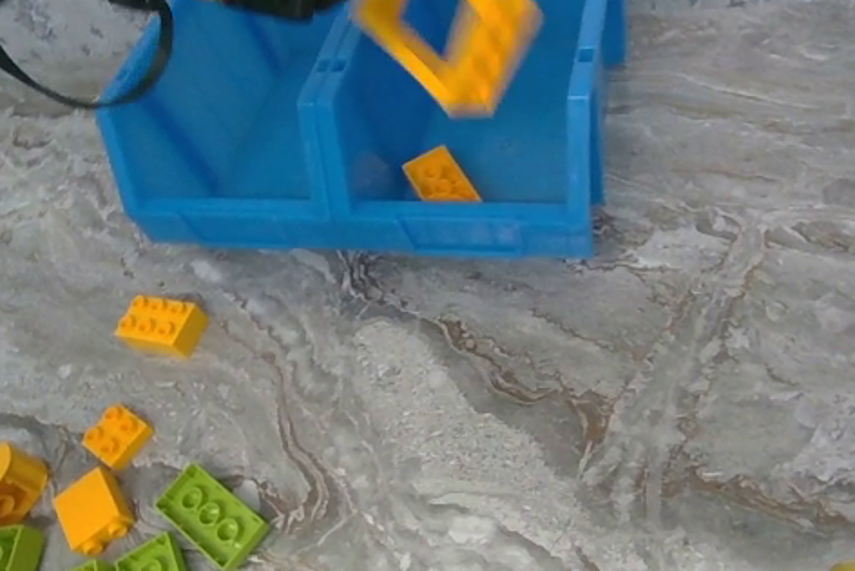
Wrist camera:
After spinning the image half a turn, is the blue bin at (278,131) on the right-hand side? yes
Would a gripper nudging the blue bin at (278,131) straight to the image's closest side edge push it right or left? left
